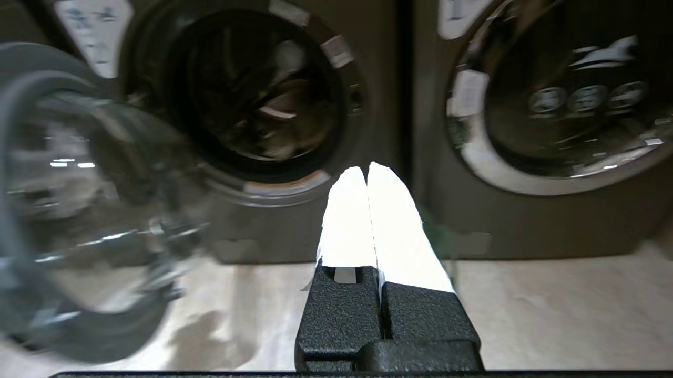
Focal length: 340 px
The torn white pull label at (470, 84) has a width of 6.4cm.
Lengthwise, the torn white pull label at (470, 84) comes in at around 9.7cm.
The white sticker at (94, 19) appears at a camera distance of 63.6cm.
